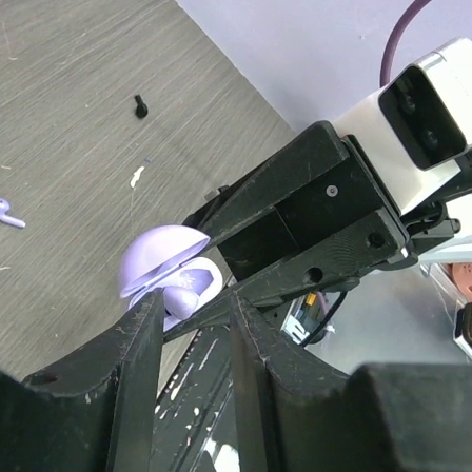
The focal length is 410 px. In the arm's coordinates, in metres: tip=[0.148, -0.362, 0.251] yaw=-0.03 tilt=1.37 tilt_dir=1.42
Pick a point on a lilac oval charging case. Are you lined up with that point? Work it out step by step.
Lilac oval charging case: pixel (159, 260)
Going straight down, the gripper lands at: (41, 383)
Offset right in the image ≈ -0.007 m (measured in the arm's xy plane; from this camera angle, the point appears right of the landing spot)
Offset up in the image ≈ 0.021 m
Image right, in the arm's axes = (cos(yaw), sin(yaw)) = (cos(-0.03), sin(-0.03)) = (1.000, -0.030)
Image up, in the arm's axes = (-sin(yaw), cos(yaw)) = (0.030, 1.000)
Move = offset right × image right + offset up × image up = -0.007 × (1.000, -0.030) + 0.021 × (0.030, 1.000) = (-0.006, 0.021) m
New position = tip + move = (0.148, -0.362) + (-0.006, 0.021) = (0.142, -0.341) m
Length of the move = √((-0.006)² + 0.021²) = 0.022 m
Lined up (within 0.02 m)? 0.022 ≥ 0.02, so no
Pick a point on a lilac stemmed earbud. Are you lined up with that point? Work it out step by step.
Lilac stemmed earbud: pixel (0, 205)
Going straight down, the gripper lands at: (41, 383)
Offset right in the image ≈ -0.061 m
Offset up in the image ≈ 0.137 m
Image right, in the arm's axes = (cos(yaw), sin(yaw)) = (cos(-0.03), sin(-0.03)) = (1.000, -0.030)
Image up, in the arm's axes = (-sin(yaw), cos(yaw)) = (0.030, 1.000)
Move = offset right × image right + offset up × image up = -0.061 × (1.000, -0.030) + 0.137 × (0.030, 1.000) = (-0.057, 0.139) m
New position = tip + move = (0.148, -0.362) + (-0.057, 0.139) = (0.091, -0.223) m
Length of the move = √((-0.057)² + 0.139²) = 0.150 m
Lined up (within 0.02 m)? 0.150 ≥ 0.02, so no
